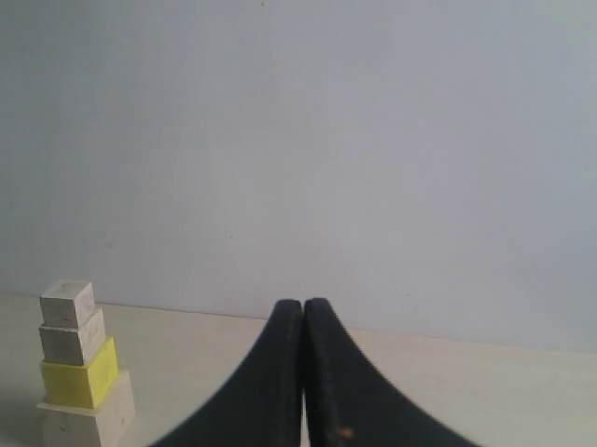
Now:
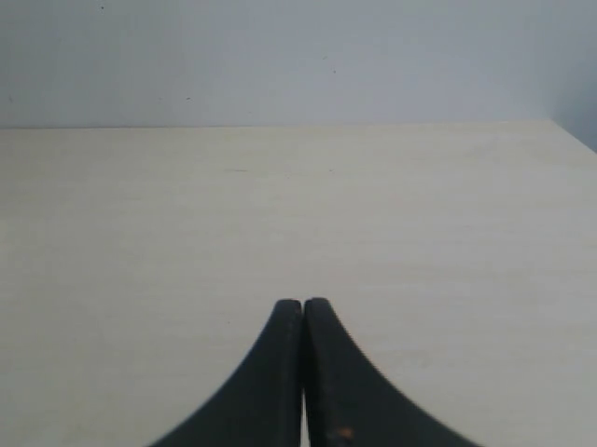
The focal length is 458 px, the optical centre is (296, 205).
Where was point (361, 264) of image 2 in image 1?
out of view
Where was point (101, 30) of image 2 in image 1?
[231, 253]
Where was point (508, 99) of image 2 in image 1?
[575, 335]
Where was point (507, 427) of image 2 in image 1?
out of view
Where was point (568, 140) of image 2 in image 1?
out of view
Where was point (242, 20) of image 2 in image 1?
[336, 255]
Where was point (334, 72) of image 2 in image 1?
[410, 297]
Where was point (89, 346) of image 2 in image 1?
out of view
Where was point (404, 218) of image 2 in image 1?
out of view
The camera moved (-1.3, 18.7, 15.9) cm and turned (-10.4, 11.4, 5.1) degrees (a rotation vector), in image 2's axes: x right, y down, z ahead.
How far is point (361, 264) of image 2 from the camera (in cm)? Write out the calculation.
In image 1: out of view, so can't triangulate
Estimated depth ≈ 41.2 cm
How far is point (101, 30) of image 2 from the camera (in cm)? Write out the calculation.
In image 1: (231, 253)
Lens distortion: small
Corrected for the turn = (231, 253) rotated by (10.4, -11.4, -5.1) degrees = (135, 180)
Parallax in y = 180 - 30 = 150 px
Pixels from centre = 180 - 205 = -25 px
Depth = (focal length · move down - pixels from centre · move ahead) / parallax = (458 · 18.7 - (-25) · 15.9) / 150 = (8564.6 - (-397.5)) / 150 = 8962.1 / 150 = 59.7 cm
